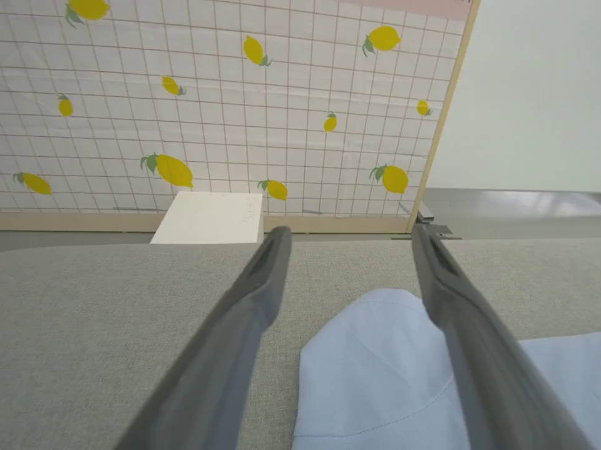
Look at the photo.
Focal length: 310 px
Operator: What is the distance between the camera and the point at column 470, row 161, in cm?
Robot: Depth: 103.3 cm.
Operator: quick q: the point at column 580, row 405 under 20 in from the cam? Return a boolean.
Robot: true
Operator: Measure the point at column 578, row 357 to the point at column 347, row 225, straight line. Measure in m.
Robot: The distance is about 0.723 m.
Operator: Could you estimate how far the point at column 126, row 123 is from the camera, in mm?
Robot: It's about 745 mm away.
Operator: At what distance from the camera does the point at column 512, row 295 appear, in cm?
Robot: The depth is 30.6 cm.
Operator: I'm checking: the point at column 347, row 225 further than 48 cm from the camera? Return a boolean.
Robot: true
